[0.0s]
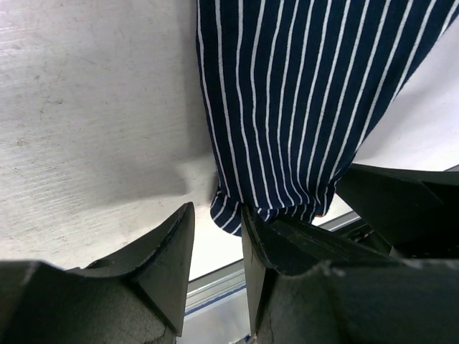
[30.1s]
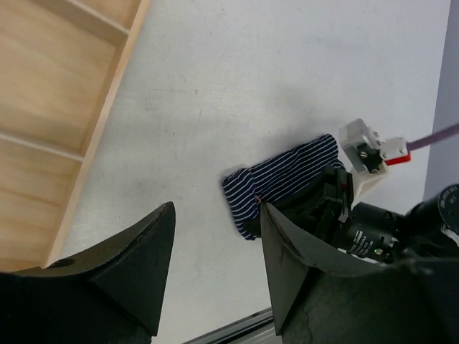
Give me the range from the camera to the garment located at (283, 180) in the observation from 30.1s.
approx. 38.0 centimetres
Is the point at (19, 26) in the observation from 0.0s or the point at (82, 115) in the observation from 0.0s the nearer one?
the point at (19, 26) in the observation from 0.0s
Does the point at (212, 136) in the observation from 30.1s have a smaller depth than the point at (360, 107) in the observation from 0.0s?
no
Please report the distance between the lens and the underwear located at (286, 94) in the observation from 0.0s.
approx. 12.5 centimetres
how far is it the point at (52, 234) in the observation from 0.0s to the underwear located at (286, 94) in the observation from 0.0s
approx. 12.8 centimetres
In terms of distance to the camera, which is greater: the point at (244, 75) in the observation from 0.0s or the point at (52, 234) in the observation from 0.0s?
the point at (52, 234) in the observation from 0.0s
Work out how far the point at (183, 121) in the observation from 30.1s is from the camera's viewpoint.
approx. 31.4 centimetres
